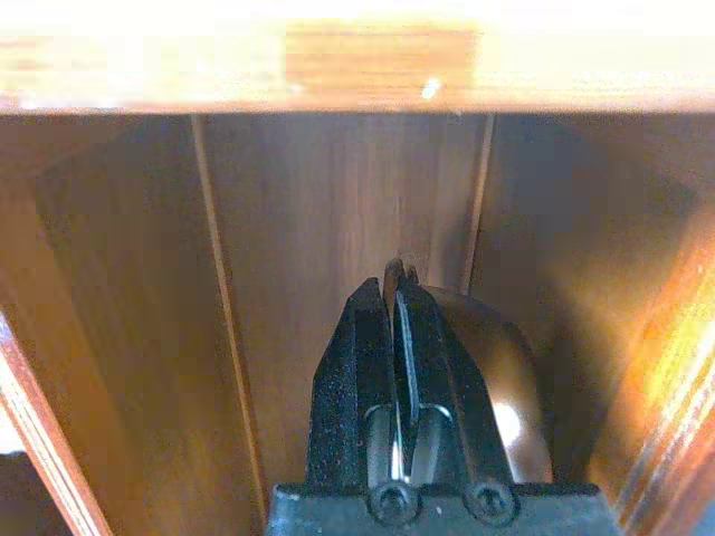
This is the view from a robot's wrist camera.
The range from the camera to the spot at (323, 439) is 0.067 m.
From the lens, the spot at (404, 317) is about 0.089 m away.
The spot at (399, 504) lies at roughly 0.058 m from the camera.
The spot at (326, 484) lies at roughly 0.062 m from the camera.
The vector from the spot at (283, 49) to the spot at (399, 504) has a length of 0.067 m.
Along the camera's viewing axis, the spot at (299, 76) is 0.068 m out.
